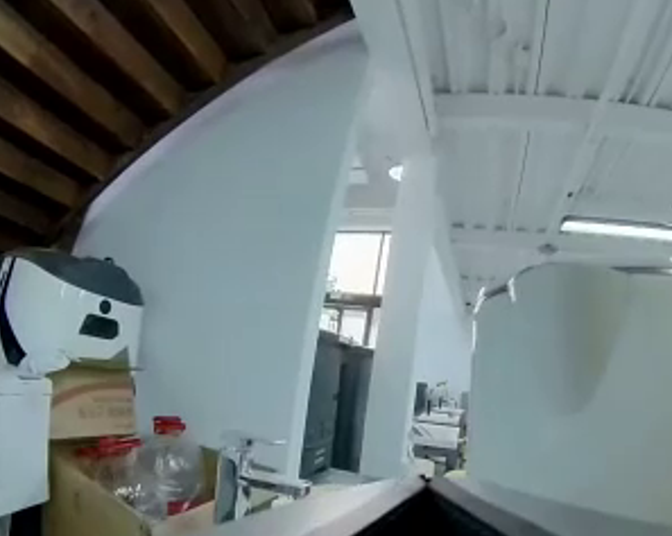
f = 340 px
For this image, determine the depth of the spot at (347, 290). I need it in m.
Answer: 5.31 metres
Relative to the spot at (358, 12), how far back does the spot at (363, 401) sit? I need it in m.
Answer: 0.68 metres
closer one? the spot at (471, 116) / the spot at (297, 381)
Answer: the spot at (297, 381)
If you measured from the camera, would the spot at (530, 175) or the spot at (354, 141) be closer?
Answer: the spot at (354, 141)
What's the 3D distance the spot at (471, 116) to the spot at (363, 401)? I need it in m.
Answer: 1.93 metres
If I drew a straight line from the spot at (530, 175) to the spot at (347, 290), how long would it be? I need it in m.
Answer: 3.33 metres
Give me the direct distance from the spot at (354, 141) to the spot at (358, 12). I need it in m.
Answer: 0.62 metres
